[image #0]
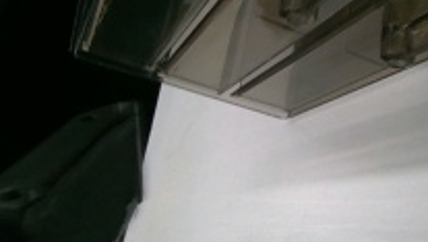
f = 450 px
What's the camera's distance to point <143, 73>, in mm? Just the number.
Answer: 205
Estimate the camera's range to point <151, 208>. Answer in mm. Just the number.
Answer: 490
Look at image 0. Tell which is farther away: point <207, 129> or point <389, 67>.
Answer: point <207, 129>
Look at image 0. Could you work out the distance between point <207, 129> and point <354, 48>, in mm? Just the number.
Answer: 231
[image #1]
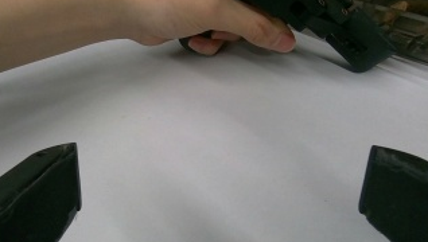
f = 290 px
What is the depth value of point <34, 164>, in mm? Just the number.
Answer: 68
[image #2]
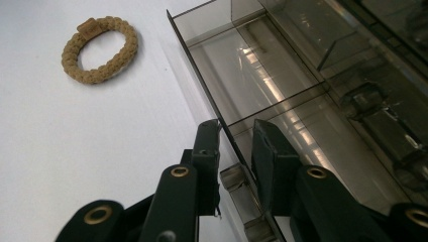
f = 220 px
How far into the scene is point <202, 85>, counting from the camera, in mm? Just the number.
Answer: 141
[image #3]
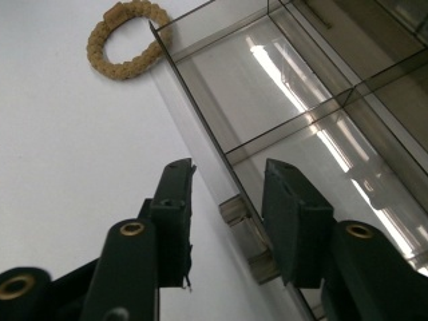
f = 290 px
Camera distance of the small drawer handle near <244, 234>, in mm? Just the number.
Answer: 133
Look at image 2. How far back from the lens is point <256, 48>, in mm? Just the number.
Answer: 150
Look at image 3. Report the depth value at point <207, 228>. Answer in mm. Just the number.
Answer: 136
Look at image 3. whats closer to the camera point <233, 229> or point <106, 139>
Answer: point <233, 229>
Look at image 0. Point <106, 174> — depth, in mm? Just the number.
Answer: 84
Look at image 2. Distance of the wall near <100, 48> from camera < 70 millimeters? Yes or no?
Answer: No.
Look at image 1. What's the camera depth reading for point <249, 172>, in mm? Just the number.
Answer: 179
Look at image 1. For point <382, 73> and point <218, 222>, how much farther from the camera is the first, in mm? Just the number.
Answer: 51
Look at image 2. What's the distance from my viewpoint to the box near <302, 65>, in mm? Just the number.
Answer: 141
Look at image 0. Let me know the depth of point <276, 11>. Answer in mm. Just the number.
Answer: 134
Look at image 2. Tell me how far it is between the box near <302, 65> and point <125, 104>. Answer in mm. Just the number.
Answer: 117
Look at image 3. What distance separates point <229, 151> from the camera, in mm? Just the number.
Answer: 147
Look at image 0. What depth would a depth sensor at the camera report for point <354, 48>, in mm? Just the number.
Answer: 143
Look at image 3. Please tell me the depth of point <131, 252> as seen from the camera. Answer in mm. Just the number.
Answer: 57
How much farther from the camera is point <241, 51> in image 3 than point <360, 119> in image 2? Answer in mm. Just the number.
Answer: 97
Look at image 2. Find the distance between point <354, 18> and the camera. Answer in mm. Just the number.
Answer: 69
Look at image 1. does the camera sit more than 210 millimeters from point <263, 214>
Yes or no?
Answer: No.
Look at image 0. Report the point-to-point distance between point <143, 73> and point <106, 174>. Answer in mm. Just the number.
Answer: 125
